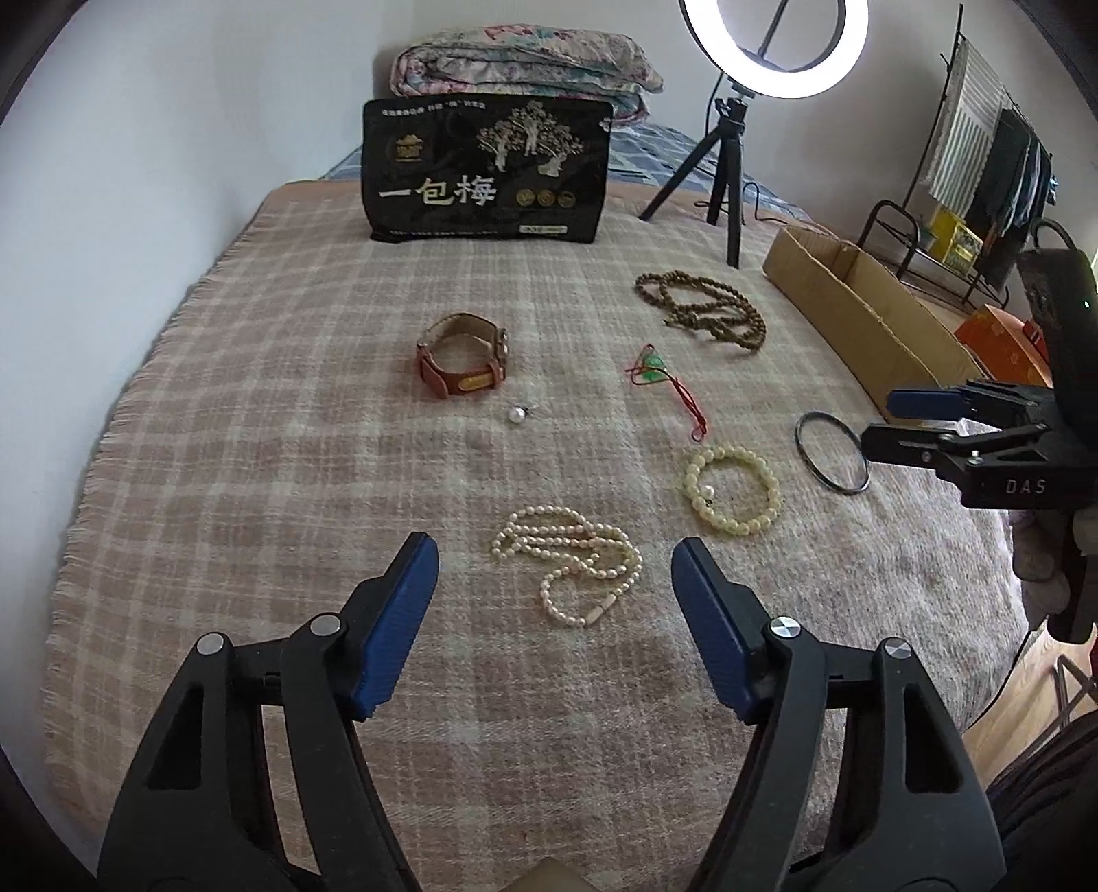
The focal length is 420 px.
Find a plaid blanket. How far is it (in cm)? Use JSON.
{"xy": [276, 447], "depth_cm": 20.9}
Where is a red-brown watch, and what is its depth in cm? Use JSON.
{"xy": [444, 382], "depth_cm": 23.8}
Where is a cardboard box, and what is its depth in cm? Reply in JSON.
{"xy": [893, 345], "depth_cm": 25.8}
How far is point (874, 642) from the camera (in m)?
0.166
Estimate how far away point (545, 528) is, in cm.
20.1
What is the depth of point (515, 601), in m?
0.178
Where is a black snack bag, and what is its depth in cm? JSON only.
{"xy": [466, 165], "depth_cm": 34.0}
